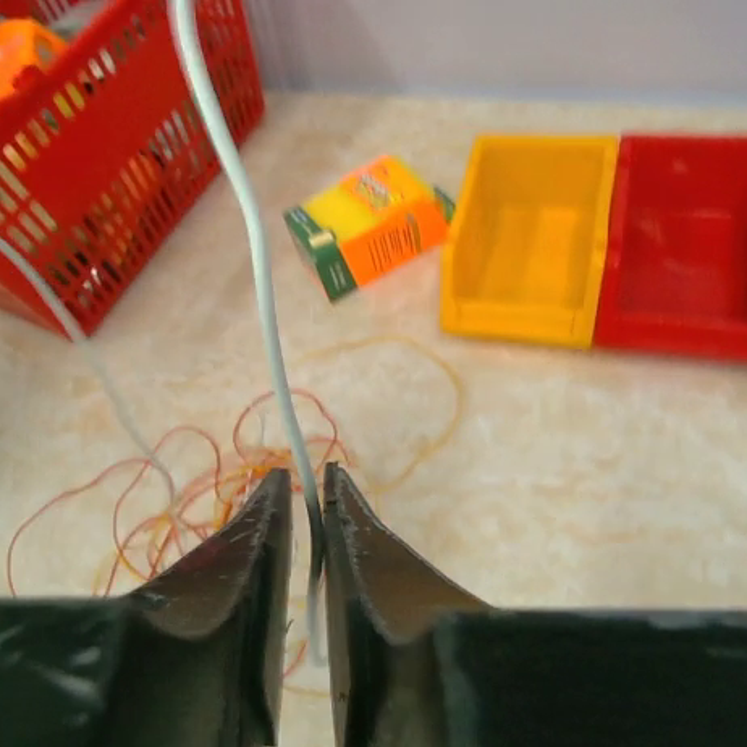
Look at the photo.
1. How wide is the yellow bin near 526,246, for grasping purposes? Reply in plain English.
Measured across, the yellow bin near 526,246 comes to 0.117m.
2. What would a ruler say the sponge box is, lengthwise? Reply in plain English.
The true length of the sponge box, not its pixel size, is 0.133m.
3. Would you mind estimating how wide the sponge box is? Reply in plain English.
The width of the sponge box is 0.095m.
